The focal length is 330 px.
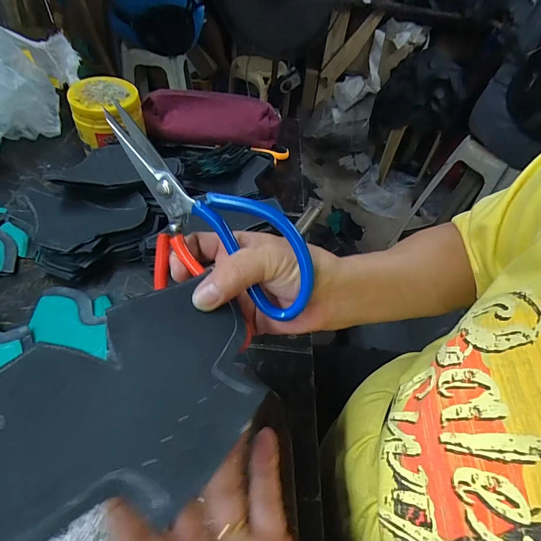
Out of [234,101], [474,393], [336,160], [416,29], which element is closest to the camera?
[474,393]

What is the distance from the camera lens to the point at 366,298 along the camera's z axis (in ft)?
0.817

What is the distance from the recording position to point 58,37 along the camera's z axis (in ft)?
2.795

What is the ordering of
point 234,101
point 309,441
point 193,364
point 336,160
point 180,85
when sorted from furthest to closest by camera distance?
1. point 336,160
2. point 180,85
3. point 234,101
4. point 309,441
5. point 193,364

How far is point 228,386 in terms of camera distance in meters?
0.163

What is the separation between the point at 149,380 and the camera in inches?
6.00

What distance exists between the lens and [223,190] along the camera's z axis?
441mm

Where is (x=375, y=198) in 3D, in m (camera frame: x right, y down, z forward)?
(0.539, -0.368, 1.685)

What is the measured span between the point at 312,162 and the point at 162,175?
6.335 ft

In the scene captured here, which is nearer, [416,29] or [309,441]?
[309,441]

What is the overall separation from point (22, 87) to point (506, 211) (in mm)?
647

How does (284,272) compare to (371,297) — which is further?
(371,297)

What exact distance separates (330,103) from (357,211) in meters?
0.668

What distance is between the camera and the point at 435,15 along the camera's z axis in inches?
57.49

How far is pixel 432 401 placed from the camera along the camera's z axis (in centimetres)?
21.8

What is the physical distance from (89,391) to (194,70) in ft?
7.505

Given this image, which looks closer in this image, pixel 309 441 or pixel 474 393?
pixel 474 393

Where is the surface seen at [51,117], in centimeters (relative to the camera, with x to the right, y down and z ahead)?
(-37.6, -26.3, 56.4)

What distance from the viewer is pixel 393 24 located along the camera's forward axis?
1.503 m

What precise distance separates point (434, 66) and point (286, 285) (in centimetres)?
158.6

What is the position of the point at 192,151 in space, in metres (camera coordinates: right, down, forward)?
(-0.140, -0.213, 0.587)

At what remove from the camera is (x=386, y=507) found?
22.4 cm

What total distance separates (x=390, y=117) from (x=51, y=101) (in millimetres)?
1400
